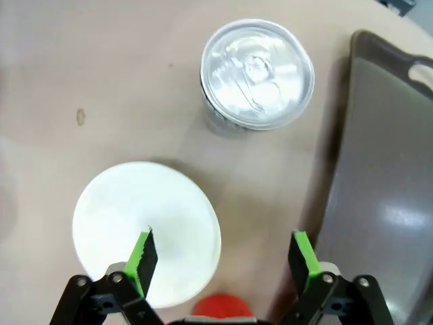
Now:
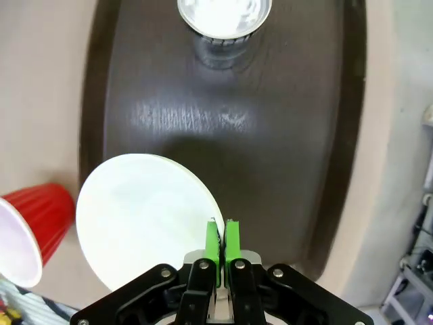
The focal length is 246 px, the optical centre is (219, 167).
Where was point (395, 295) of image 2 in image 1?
out of view
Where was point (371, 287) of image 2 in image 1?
out of view
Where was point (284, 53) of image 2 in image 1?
out of view
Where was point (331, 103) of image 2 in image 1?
out of view
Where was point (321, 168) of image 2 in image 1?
out of view
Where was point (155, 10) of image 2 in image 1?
[377, 125]
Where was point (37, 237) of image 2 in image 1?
out of view
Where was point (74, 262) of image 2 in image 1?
out of view
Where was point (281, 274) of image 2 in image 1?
on the gripper
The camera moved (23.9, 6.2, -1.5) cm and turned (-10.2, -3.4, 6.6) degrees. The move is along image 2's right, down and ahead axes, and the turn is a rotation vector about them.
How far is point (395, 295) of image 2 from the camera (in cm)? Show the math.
Same point in image 1: out of view, so can't triangulate
Estimated depth ≈ 148.2 cm
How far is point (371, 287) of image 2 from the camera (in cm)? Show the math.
Same point in image 1: out of view, so can't triangulate
Estimated depth ≈ 148.0 cm
